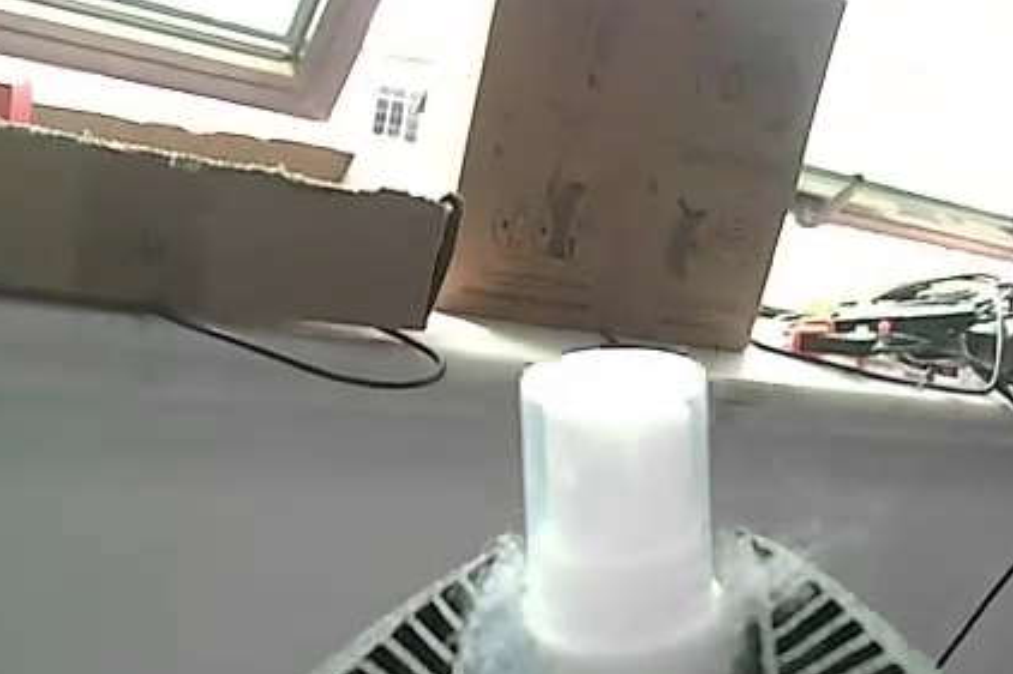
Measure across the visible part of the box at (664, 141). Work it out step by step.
True size ≈ 20.9 cm
Opposite edges: (440, 81), (794, 177)
Size in pixels = √((794 − 440)² + (177 − 81)²) = 367 px
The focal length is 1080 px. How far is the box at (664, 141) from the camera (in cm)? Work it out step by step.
Depth = focal length × true size ÷ size in pixels = 1080 × 20.9 ÷ 367 = 61.5 cm
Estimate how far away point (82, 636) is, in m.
0.423
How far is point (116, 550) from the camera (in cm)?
42.2
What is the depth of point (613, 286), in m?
0.601
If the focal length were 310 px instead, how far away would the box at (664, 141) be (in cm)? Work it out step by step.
Depth = focal length × true size ÷ size in pixels = 310 × 20.9 ÷ 367 = 17.7 cm
